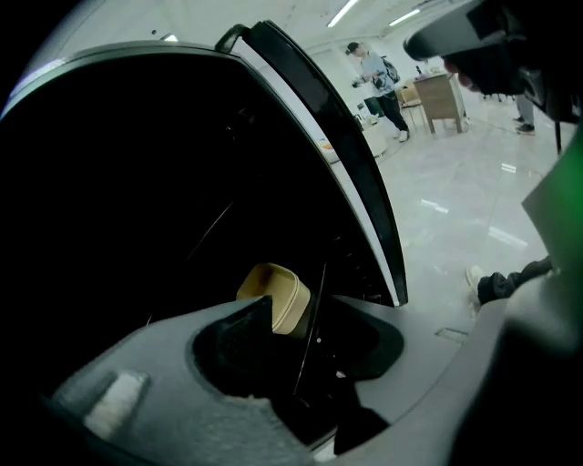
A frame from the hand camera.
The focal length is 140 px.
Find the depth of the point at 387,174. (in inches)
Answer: 51.7 in
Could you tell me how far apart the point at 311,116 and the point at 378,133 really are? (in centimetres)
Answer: 214.9 cm
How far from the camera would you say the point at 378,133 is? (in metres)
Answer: 1.503 m
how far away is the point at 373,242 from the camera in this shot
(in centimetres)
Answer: 30.8 cm
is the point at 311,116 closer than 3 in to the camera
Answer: no
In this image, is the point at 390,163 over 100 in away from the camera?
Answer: no
